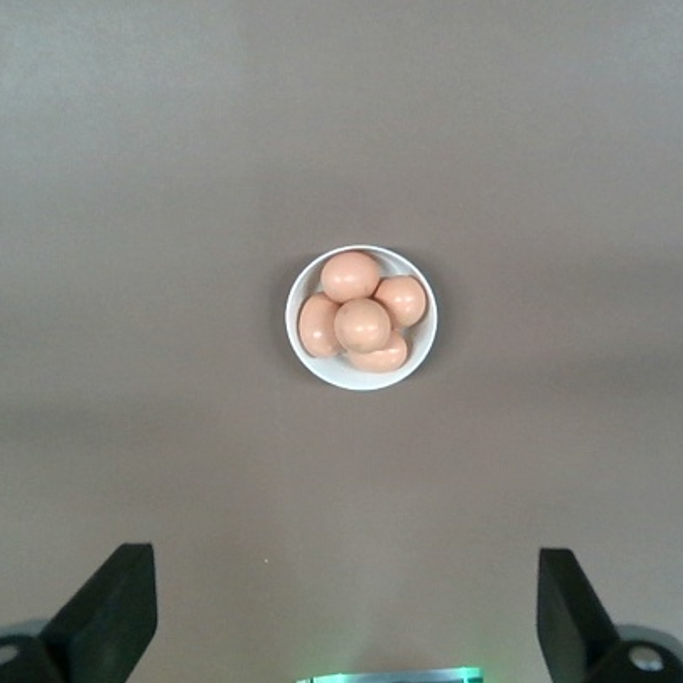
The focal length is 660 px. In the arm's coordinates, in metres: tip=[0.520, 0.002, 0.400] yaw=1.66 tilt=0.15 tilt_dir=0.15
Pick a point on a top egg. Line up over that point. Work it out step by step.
Top egg: at (351, 272)
Where the gripper would land: (372, 282)
Offset right in the image ≈ -0.016 m
Offset up in the image ≈ 0.009 m
Image right, in the arm's axes = (cos(yaw), sin(yaw)) = (cos(1.66), sin(1.66)) = (-0.089, 0.996)
Image up, in the arm's axes = (-sin(yaw), cos(yaw)) = (-0.996, -0.089)
Move = offset right × image right + offset up × image up = -0.016 × (-0.089, 0.996) + 0.009 × (-0.996, -0.089) = (-0.008, -0.017) m
New position = tip + move = (0.520, 0.002) + (-0.008, -0.017) = (0.512, -0.015) m
Length of the move = √((-0.008)² + (-0.017)²) = 0.019 m
Lined up already (within 0.02 m)? 0.019 < 0.02, so yes
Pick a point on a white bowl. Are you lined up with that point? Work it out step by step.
White bowl: at (336, 371)
Where the gripper would land: (372, 282)
Offset right in the image ≈ -0.031 m
Offset up in the image ≈ -0.076 m
Image right, in the arm's axes = (cos(yaw), sin(yaw)) = (cos(1.66), sin(1.66)) = (-0.089, 0.996)
Image up, in the arm's axes = (-sin(yaw), cos(yaw)) = (-0.996, -0.089)
Move = offset right × image right + offset up × image up = -0.031 × (-0.089, 0.996) + (-0.076) × (-0.996, -0.089) = (0.078, -0.024) m
New position = tip + move = (0.520, 0.002) + (0.078, -0.024) = (0.598, -0.022) m
Length of the move = √(0.078² + (-0.024)²) = 0.082 m
Lined up (within 0.02 m)? 0.082 ≥ 0.02, so no
